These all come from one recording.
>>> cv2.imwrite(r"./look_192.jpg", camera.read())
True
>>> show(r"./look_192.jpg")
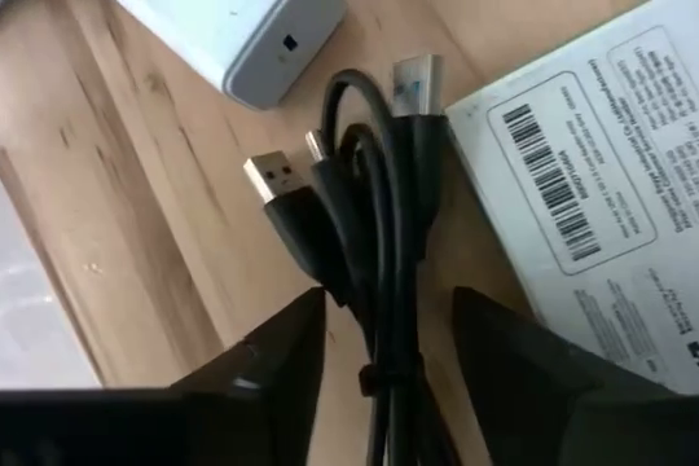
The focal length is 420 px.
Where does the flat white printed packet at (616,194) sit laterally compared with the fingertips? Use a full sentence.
The side-to-side move that centers the gripper on the flat white printed packet at (616,194) is 1.7 in to the right.

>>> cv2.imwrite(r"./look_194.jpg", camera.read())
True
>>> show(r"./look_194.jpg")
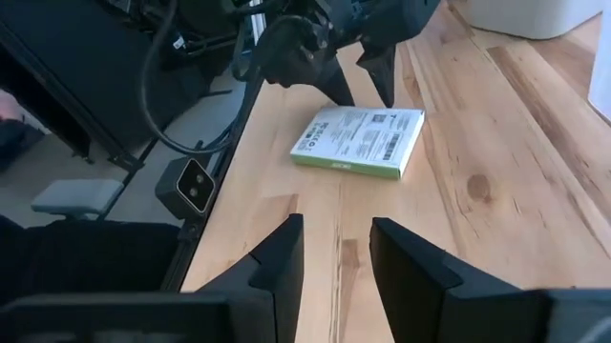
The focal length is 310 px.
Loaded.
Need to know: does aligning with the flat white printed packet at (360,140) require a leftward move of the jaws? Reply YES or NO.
NO

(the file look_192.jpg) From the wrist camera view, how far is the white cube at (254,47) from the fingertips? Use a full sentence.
The distance from the fingertips to the white cube at (254,47) is 2.8 in.

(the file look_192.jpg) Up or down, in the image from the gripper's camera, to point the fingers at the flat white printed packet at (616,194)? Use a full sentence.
Judging by the wrist camera, the tool tip reaches alignment with the flat white printed packet at (616,194) by moving up.

